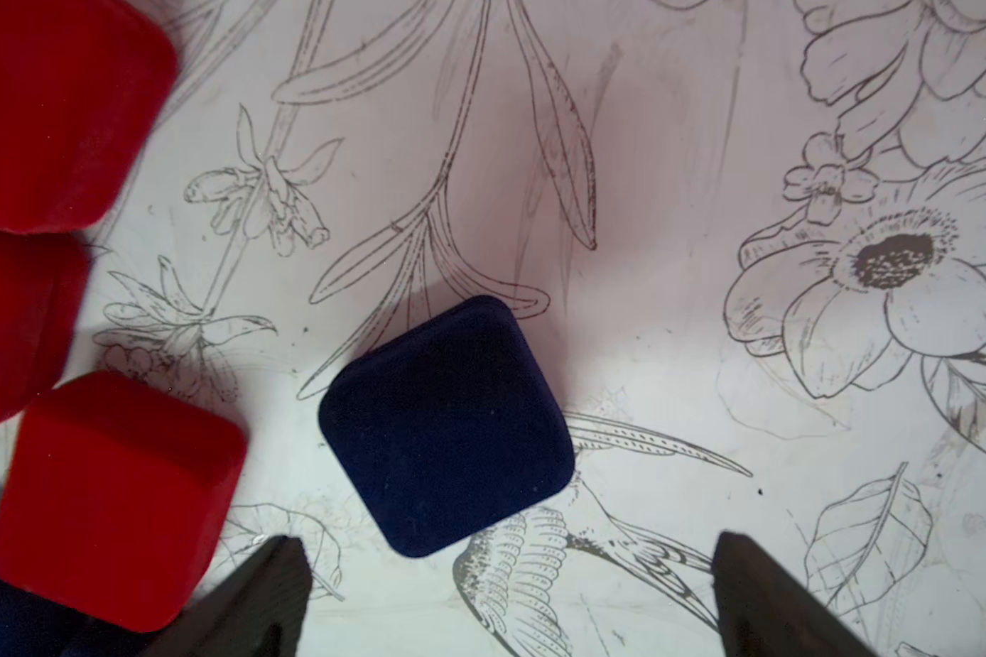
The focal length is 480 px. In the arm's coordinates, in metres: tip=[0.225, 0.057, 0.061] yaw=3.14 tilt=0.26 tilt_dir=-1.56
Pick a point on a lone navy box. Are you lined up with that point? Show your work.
Lone navy box: pixel (447, 424)
Spot straight below the gripper: (512, 469)
Offset right in the picture ≈ -0.017 m
Offset up in the picture ≈ 0.013 m
Picture right, in the arm's axes = (cos(yaw), sin(yaw)) = (cos(3.14), sin(3.14)) = (-1.000, 0.002)
Picture up, in the arm's axes = (-sin(yaw), cos(yaw)) = (-0.002, -1.000)
Move = offset right × picture right + offset up × picture up = -0.017 × (-1.000, 0.002) + 0.013 × (-0.002, -1.000) = (0.017, -0.013) m
Target = tip + move = (0.225, 0.057) + (0.017, -0.013) = (0.242, 0.044) m
Length of the move = √(0.017² + (-0.013)²) = 0.021 m
Lined up (within 0.02 m)? 0.021 ≥ 0.02, so no
